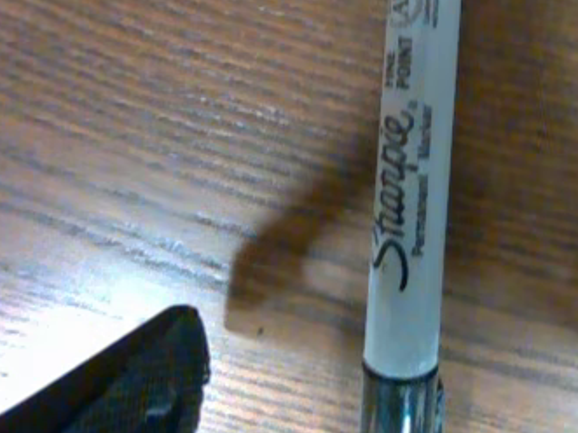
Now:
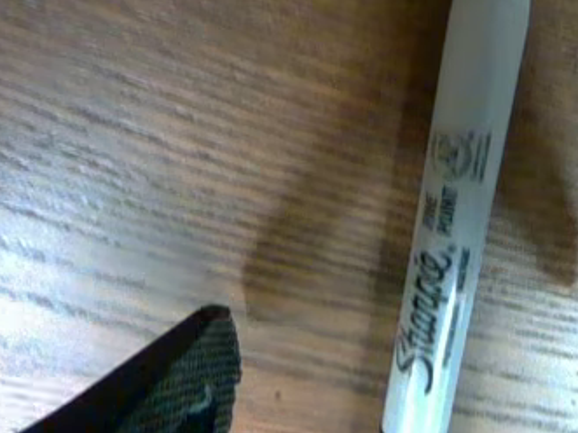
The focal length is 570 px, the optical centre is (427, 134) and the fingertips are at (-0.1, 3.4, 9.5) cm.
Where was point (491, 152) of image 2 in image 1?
out of view
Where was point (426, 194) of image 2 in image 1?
[387, 55]
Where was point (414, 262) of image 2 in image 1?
[381, 134]
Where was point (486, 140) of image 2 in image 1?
out of view
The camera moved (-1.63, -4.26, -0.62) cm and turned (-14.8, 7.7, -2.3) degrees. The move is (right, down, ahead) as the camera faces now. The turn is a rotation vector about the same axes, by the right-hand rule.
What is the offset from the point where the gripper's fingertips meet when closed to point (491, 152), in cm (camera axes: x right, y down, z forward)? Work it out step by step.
Same point in image 1: out of view, so can't triangulate
Estimated depth ≈ 8.1 cm
Right of the camera = (x − centre x) × depth ÷ focal length = (491 − 427) × 8.1 ÷ 570 = 0.9 cm
Down from the camera = (y − centre y) × depth ÷ focal length = (152 − 134) × 8.1 ÷ 570 = 0.3 cm
From the fingertips = (right, down, depth) − fingertips = (0.9, 0.3, 8.1) − (-0.1, 3.4, 9.5) = (1.0, -3.1, -1.4) cm
Would the fingertips close on that exact spot? no
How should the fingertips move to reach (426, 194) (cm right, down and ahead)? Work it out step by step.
Same point in image 1: (387, 55)
Lens distortion: small
Without the rotation = (387, 55) rotated by (14.8, -7.7, 2.3) degrees = (309, -111)
Disparity in y = -111 − 194 = -305 px
Pixels from centre = -111 − 134 = -245 px
Depth = (focal length × move down − pixels from centre × move ahead) ÷ disparity = (570 × (-4.26) − (-245) × (-0.62)) ÷ (-305) = (-2428.2 − 151.9) ÷ (-305) = -2580.1 ÷ (-305) = 8.5 cm
Right of the camera = (x − centre x) × depth ÷ focal length = (426 − 427) × 8.5 ÷ 570 = 0.0 cm
Down from the camera = (y − centre y) × depth ÷ focal length = (194 − 134) × 8.5 ÷ 570 = 0.9 cm
From the fingertips = (right, down, depth) − fingertips = (0.0, 0.9, 8.5) − (-0.1, 3.4, 9.5) = (0.1, -2.5, -1.0) cm
Would the fingertips close on that exact spot? no
